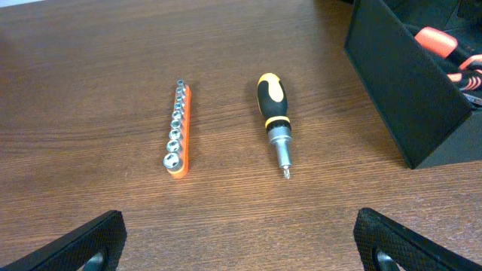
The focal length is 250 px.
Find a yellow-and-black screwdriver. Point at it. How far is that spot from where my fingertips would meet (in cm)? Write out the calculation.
Where the fingertips would meet: at (238, 222), depth ≈ 9.5 cm
Yellow-and-black screwdriver: at (272, 94), depth ≈ 24.8 cm
Ahead = object depth − fingertip depth = 24.8 − 9.5 = 15.3 cm
Right of the fingertips ≈ 3.2 cm
Down from the fingertips ≈ -7.6 cm
Total distance = √(ahead² + right² + down²) = √(15.3² + 3.2² + (-7.6)²) = 17.4 cm
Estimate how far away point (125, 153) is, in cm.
26.5
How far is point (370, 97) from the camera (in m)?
0.27
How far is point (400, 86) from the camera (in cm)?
21.5
